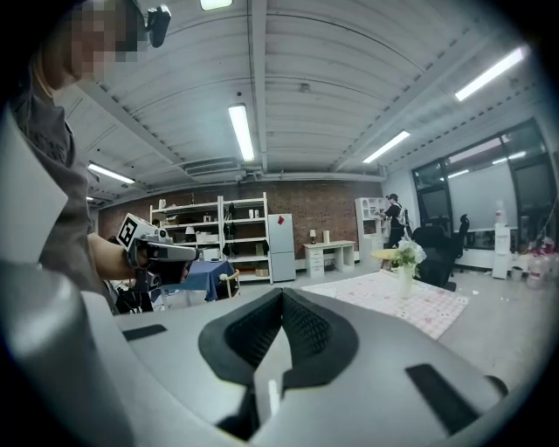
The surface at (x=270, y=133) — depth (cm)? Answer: Somewhere near 207.5 cm.
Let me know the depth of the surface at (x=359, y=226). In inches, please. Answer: About 139.5 in from the camera.
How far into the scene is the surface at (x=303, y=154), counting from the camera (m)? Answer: I'd say 2.910 m.
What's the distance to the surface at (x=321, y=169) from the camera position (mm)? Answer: It's about 3739 mm away.
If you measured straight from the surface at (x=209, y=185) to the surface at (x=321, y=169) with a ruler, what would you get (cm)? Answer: roughly 328.9 cm
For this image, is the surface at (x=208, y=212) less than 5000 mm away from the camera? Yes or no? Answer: yes
